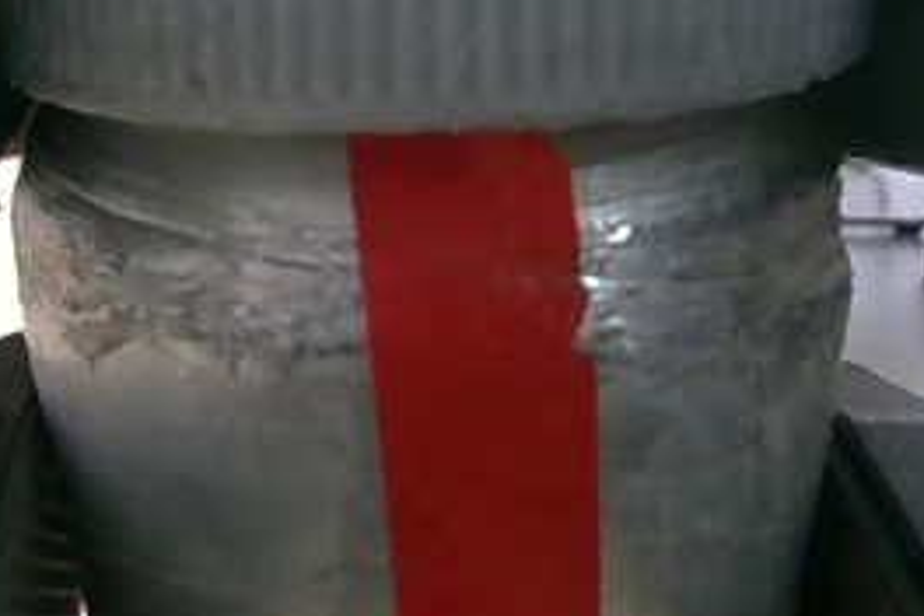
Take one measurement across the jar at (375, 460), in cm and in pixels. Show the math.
Real size ~ 4.1 cm
Edge pixels: (61, 460), (820, 460)
Apparent size = 820 - 61 = 759 px
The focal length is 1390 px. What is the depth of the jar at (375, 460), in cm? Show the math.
Depth = focal length * real size / apparent size = 1390 * 4.1 / 759 = 7.5 cm
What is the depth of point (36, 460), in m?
0.080
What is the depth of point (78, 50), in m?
0.064
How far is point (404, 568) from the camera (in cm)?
6.8
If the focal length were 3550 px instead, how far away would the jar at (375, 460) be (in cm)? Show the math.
Depth = focal length * real size / apparent size = 3550 * 4.1 / 759 = 19.2 cm
